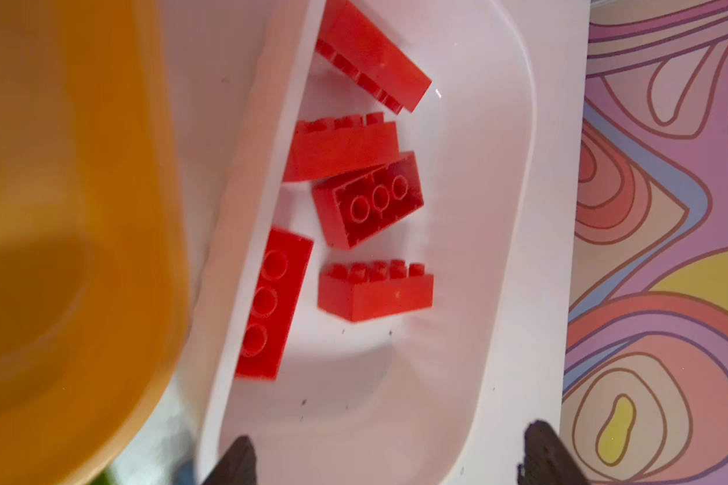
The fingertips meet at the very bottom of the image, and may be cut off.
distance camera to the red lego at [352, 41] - 7.2 inches
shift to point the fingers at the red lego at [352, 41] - left 0.0 inches and up 3.3 inches
